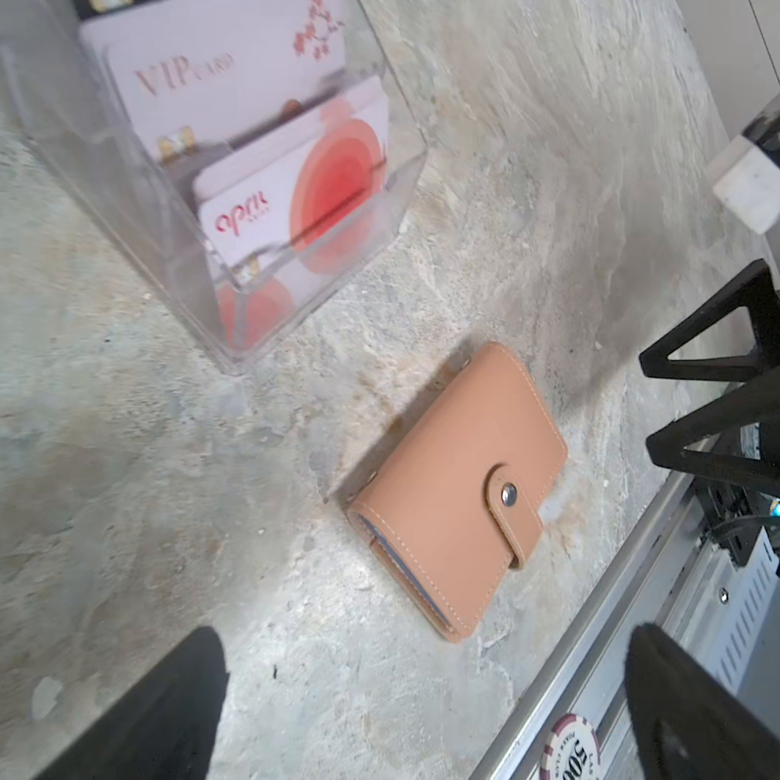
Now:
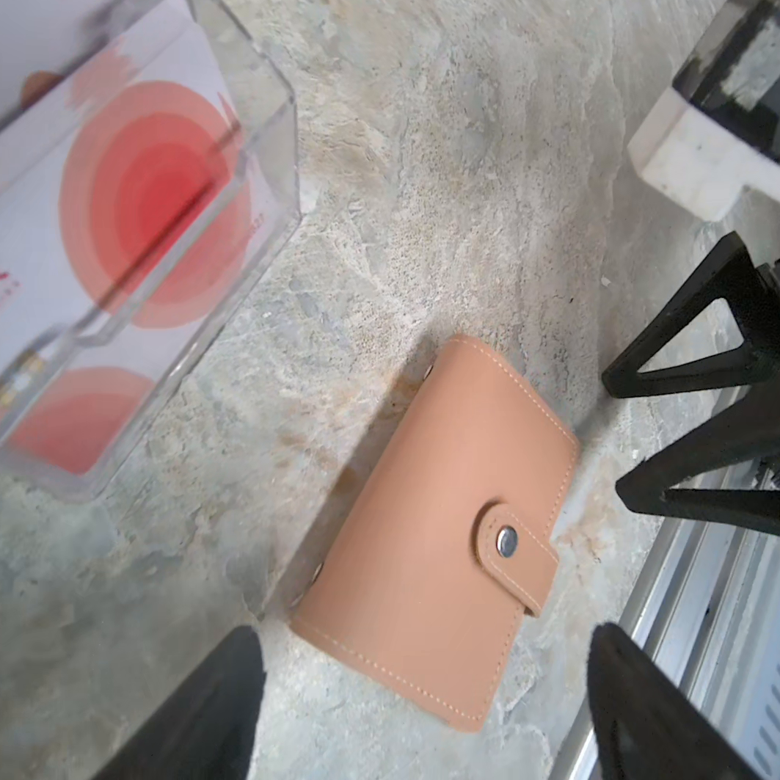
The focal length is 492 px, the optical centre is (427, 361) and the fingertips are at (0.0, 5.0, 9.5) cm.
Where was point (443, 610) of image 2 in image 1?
[457, 532]
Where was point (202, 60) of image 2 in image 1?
[382, 116]
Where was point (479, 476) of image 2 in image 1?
[495, 444]
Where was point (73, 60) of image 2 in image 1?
[314, 97]
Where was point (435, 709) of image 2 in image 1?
[436, 617]
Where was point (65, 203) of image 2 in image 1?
[301, 173]
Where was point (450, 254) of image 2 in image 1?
[490, 290]
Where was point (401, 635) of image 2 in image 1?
[425, 537]
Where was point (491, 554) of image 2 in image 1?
[497, 499]
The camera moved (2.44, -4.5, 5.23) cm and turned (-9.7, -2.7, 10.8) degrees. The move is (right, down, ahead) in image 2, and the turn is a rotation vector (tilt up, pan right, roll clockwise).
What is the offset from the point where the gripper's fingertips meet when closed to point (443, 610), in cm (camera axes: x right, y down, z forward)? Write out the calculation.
In image 1: (457, 532)
Lens distortion: small
Without the rotation = (457, 532) rotated by (9.7, 2.7, -10.8) degrees = (501, 434)
Parallax in y = 434 - 610 = -176 px
Pixels from centre = 434 - 361 = 73 px
Depth = (focal length * move down - pixels from centre * move ahead) / parallax = (492 * (-4.5) - 73 * 5.23) / (-176) = (-2214 - 381.79) / (-176) = -2595.79 / (-176) = 14.7 cm
Right of the camera ~ 0.5 cm
Down from the camera ~ 6.9 cm
Offset = (right, down, depth) - fingertips = (0.5, 6.9, 14.7) - (0.0, 5.0, 9.5) = (0.5, 1.9, 5.2) cm
Between the fingers? no
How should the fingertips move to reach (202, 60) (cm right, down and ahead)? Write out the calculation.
In image 1: (382, 116)
Lens distortion: small
Without the rotation = (382, 116) rotated by (9.7, 2.7, -10.8) degrees = (344, 16)
Parallax in x = 344 - 202 = 142 px
Pixels from centre = 344 - 427 = -83 px
Depth = (focal length * move right - pixels from centre * move ahead) / parallax = (492 * 2.44 - (-83) * 5.23) / 142 = (1200.48 - (-434.09)) / 142 = 1634.57 / 142 = 11.5 cm
Right of the camera ~ -5.2 cm
Down from the camera ~ -6.6 cm
Offset = (right, down, depth) - fingertips = (-5.2, -6.6, 11.5) - (0.0, 5.0, 9.5) = (-5.2, -11.6, 2.0) cm
Between the fingers? no
